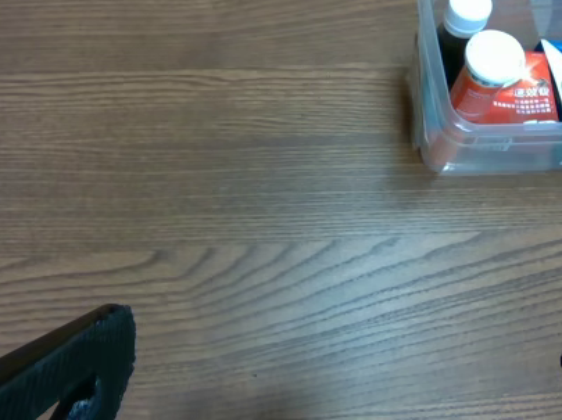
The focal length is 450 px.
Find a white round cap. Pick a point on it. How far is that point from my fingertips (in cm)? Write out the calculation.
Where the fingertips would meet: pixel (342, 331), depth ≈ 9.5 cm
White round cap: pixel (471, 4), depth ≈ 30.0 cm
Ahead = object depth − fingertip depth = 30.0 − 9.5 = 20.5 cm
Right of the fingertips ≈ 8.3 cm
Down from the fingertips ≈ -14.5 cm
Distance = √(ahead² + right² + down²) = √(20.5² + 8.3² + (-14.5)²) = 26.4 cm
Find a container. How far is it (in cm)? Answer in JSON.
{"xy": [550, 4], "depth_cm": 36.4}
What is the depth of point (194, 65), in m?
0.398
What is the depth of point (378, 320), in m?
0.330
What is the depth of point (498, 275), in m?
0.350
